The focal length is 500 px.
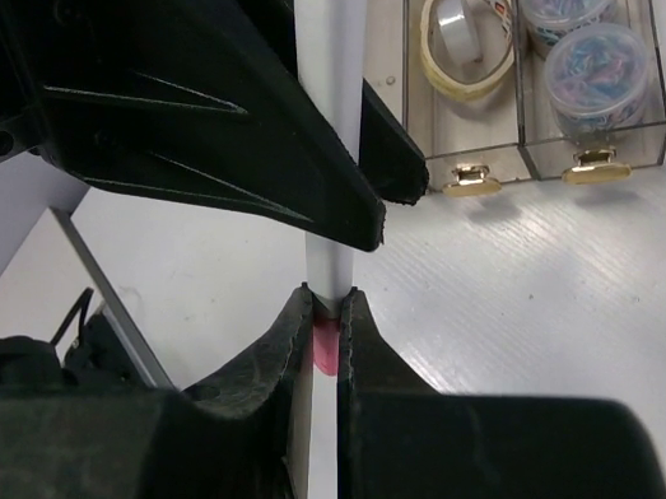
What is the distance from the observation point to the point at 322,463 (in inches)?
2.01

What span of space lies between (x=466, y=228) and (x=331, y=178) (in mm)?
291

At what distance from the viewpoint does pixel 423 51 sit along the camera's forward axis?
1.204 ft

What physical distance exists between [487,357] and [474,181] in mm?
122

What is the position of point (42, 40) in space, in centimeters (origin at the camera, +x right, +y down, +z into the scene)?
(-6.0, -4.3, 10.3)

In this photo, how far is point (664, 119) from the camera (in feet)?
0.88

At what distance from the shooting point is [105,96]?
0.351ft

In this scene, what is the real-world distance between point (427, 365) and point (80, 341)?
0.39 metres

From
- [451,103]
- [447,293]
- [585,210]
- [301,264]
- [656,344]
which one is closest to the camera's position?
[656,344]

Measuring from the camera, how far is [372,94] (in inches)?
4.24

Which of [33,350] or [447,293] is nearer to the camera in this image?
[447,293]

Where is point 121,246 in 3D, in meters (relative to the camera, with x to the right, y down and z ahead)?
(-0.242, -0.004, 0.581)

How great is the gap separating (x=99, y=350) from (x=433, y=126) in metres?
0.41

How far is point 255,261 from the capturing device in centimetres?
47.2

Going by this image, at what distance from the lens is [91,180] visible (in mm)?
123

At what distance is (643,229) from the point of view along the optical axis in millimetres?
312

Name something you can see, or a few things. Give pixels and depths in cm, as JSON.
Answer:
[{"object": "tape roll", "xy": [464, 18], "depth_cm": 36.2}]

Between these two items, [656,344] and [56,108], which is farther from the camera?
[656,344]
